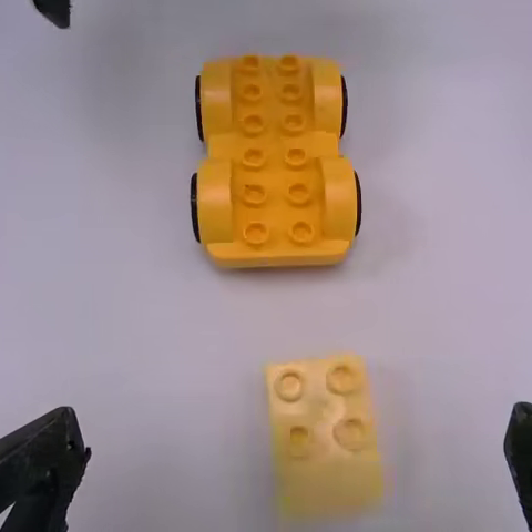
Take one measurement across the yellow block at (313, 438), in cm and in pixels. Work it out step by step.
True span ≈ 3.1 cm
Edge pixels: (271, 444), (375, 430)
Apparent span = √((375 − 271)² + (444 − 430)²) = 105 px
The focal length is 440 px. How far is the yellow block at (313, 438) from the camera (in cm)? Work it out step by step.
Depth = focal length × true span / apparent span = 440 × 3.1 / 105 = 13.0 cm
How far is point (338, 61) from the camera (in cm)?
21.6
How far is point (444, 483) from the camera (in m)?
0.145
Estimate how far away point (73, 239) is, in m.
0.172
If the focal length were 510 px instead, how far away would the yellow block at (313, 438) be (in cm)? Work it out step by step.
Depth = focal length × true span / apparent span = 510 × 3.1 / 105 = 15.1 cm
